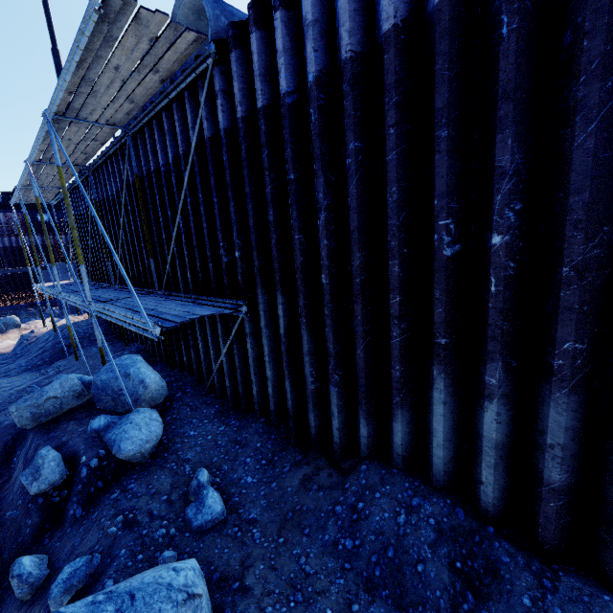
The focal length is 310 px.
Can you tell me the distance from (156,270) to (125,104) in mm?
3719

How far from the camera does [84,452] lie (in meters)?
5.29

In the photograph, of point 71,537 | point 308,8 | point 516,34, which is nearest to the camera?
point 516,34

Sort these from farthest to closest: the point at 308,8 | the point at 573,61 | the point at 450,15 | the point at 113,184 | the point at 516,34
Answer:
the point at 113,184 → the point at 308,8 → the point at 450,15 → the point at 516,34 → the point at 573,61

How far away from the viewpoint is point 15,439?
662cm

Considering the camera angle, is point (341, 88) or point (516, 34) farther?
point (341, 88)

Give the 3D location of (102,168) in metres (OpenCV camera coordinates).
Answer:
(-6.37, -4.33, 9.59)

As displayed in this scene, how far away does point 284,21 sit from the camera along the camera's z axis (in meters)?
3.77

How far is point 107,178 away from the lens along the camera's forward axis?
9.34m

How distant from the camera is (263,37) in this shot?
13.5 ft

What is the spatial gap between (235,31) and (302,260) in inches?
134

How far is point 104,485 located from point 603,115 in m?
7.48

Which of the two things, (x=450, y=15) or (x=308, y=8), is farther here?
(x=308, y=8)

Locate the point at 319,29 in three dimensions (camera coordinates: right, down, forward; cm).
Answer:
(15, -316, 349)

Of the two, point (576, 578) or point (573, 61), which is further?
point (576, 578)

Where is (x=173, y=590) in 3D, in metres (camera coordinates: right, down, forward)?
(-1.13, 2.43, 2.62)

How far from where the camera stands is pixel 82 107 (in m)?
6.12

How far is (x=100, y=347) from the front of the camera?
285 inches

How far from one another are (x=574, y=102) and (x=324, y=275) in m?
2.76

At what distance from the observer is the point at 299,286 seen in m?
4.49

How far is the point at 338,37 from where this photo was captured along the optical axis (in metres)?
3.39

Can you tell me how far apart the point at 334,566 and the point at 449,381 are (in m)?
2.31

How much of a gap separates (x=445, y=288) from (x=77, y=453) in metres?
6.58
